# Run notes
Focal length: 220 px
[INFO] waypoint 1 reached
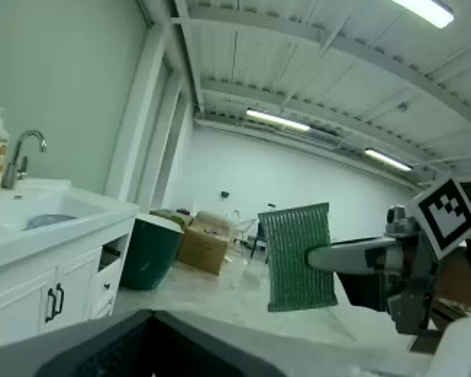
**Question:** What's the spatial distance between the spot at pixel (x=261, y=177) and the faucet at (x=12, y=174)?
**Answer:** 4.45m

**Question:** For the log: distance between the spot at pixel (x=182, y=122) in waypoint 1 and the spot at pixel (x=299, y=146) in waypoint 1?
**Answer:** 2.48m

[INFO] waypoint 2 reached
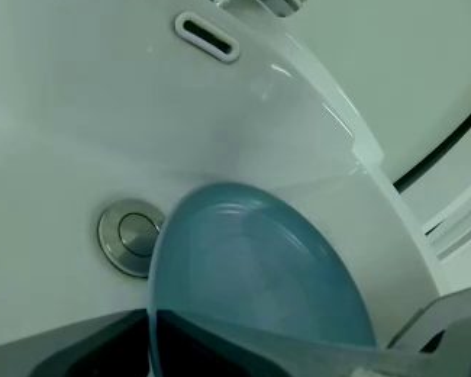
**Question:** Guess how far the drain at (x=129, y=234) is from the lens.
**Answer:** 0.13m

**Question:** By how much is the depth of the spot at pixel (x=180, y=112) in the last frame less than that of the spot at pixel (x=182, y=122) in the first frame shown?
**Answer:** 3.47m

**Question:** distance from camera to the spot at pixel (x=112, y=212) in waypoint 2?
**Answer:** 0.13m

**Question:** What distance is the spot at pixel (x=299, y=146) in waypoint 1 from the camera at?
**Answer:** 4.78m

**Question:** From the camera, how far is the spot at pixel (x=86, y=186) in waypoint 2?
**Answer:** 0.12m

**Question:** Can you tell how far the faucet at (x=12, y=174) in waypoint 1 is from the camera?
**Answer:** 0.54m

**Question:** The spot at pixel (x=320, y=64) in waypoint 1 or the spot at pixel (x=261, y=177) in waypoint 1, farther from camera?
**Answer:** the spot at pixel (x=261, y=177) in waypoint 1

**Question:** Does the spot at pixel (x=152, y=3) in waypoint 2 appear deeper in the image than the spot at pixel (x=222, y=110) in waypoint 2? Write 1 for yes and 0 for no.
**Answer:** 0

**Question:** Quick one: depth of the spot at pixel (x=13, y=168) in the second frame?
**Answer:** 0.09m

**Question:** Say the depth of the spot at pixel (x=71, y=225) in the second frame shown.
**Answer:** 0.11m

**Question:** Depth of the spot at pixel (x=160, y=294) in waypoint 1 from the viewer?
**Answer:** 1.62m

